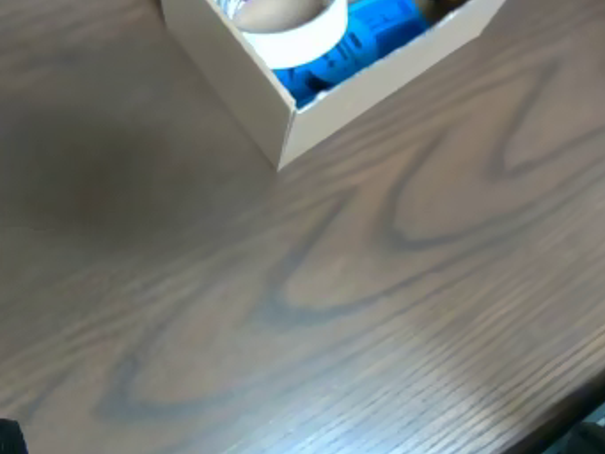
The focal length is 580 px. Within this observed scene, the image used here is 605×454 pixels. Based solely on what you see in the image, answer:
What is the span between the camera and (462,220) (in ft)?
1.328

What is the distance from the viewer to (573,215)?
1.366 feet

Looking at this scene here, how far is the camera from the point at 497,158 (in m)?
0.420

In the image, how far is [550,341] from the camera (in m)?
0.392

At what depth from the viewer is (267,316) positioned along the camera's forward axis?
1.222 feet

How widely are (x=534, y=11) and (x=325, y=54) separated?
0.607ft

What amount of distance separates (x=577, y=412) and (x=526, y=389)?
0.038m

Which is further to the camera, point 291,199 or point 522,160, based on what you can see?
point 522,160

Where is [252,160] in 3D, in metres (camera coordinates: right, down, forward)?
(-0.034, -0.045, 0.397)

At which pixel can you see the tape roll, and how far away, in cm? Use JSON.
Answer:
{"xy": [281, 6], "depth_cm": 42.2}

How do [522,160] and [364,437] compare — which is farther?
[522,160]

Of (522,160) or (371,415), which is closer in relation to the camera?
(371,415)

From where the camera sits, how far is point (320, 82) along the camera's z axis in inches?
15.20

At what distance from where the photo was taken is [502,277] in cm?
39.9

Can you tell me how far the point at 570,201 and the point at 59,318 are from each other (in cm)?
35.9

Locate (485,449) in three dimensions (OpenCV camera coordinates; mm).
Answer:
(118, 144, 369)

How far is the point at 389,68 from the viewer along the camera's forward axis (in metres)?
0.350

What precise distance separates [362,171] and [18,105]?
23.8 centimetres
